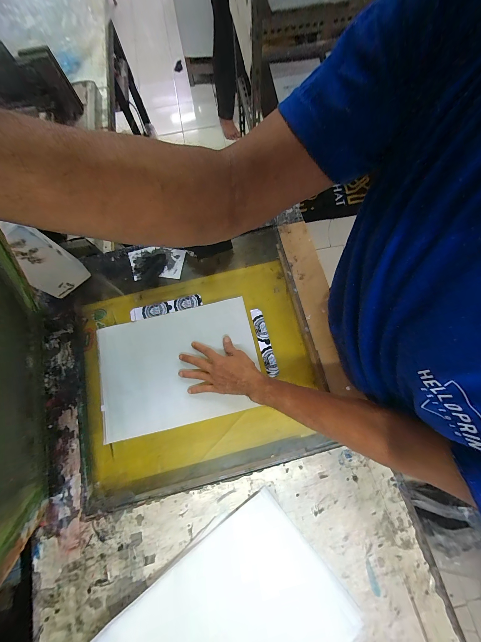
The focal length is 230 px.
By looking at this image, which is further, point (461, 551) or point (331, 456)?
point (461, 551)

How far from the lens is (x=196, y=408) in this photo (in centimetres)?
48.7

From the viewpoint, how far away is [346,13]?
742 mm

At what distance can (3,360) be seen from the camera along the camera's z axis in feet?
1.516

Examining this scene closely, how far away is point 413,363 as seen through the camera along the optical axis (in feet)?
0.695

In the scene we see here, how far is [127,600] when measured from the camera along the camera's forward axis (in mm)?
406

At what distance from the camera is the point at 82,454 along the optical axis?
47.2cm

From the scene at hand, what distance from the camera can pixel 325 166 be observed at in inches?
8.00

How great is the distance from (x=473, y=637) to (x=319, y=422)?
1488 millimetres

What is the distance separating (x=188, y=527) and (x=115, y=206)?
547 mm

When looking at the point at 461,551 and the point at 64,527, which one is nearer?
the point at 64,527

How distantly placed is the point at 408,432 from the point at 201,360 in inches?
14.48

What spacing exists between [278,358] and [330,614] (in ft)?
1.499

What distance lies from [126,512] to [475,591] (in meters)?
1.544

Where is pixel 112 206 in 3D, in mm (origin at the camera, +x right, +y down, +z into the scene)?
(-84, -75, 151)

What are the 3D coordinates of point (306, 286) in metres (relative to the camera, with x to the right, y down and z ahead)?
(0.156, -0.082, 0.549)

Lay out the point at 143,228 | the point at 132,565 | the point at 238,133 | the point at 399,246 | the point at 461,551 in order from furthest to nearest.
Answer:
the point at 238,133 → the point at 461,551 → the point at 132,565 → the point at 399,246 → the point at 143,228

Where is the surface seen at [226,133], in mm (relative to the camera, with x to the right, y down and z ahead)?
(-97, -1326, 1631)

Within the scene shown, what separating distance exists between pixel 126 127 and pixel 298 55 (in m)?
0.897

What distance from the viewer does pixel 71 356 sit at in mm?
519

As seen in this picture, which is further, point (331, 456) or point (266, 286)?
point (266, 286)

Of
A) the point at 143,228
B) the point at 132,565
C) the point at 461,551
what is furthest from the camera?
the point at 461,551

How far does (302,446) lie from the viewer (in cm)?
48.0
